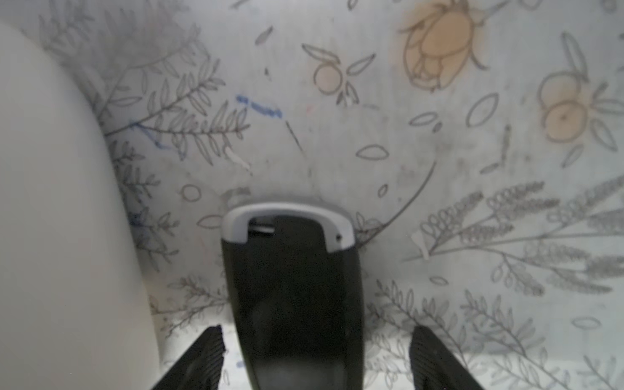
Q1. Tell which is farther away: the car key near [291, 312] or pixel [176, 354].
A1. Pixel [176, 354], I'd say.

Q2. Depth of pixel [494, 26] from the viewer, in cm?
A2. Roughly 6.9 centimeters from the viewpoint.

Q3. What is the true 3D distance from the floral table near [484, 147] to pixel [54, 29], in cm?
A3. Straight line: 12.9 centimeters.

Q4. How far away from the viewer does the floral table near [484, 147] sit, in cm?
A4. About 7.8 centimeters from the camera.

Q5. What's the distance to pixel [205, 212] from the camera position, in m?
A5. Its depth is about 0.095 meters.

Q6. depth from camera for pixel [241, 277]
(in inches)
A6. I'd estimate 3.3 inches.

